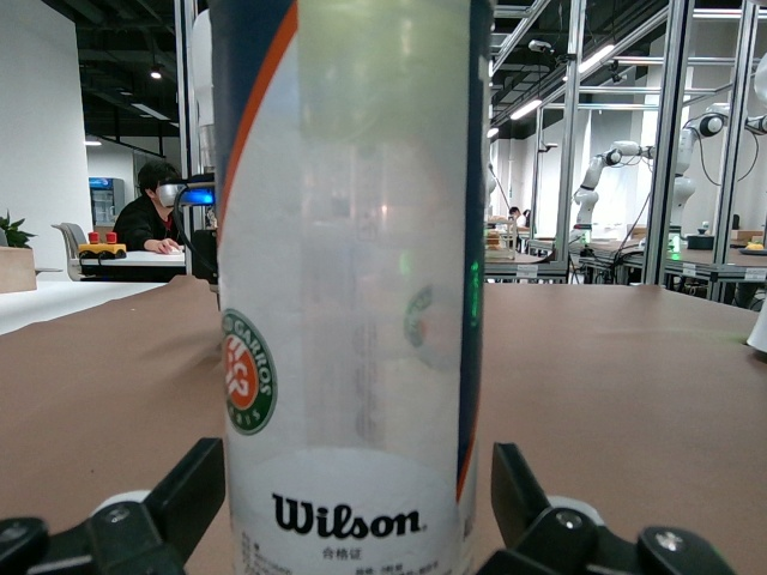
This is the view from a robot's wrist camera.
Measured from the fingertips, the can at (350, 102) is 0.124 m away.
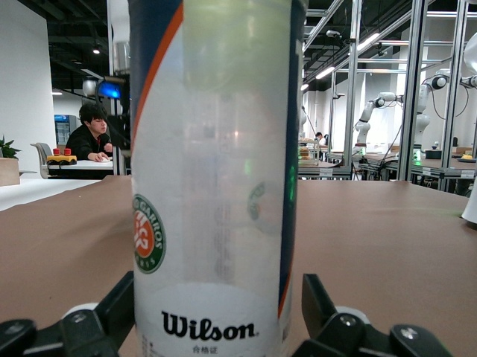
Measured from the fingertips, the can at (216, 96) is 0.114 m away.
